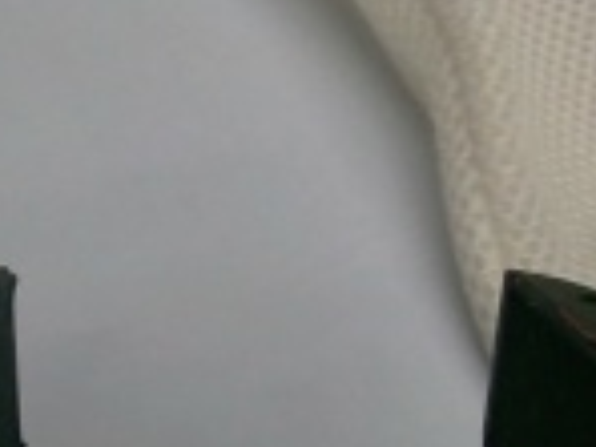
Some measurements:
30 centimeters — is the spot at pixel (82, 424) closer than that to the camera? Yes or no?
yes

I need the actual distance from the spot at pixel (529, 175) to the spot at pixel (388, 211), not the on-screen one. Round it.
3 centimeters

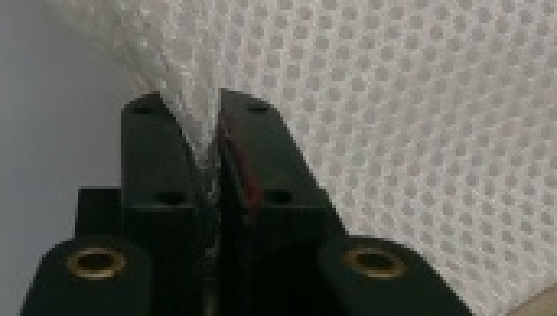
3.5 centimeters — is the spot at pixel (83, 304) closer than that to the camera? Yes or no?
no

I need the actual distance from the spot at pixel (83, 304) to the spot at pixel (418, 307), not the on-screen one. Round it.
3 centimeters

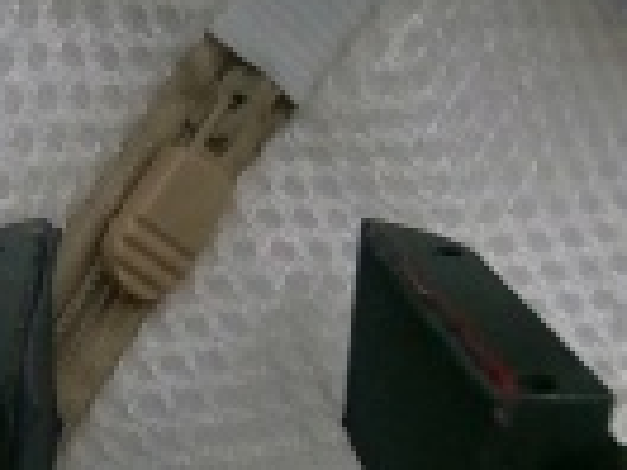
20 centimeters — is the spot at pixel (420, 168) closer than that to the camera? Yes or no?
yes

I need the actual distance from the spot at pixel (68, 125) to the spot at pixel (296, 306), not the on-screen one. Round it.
4 centimeters

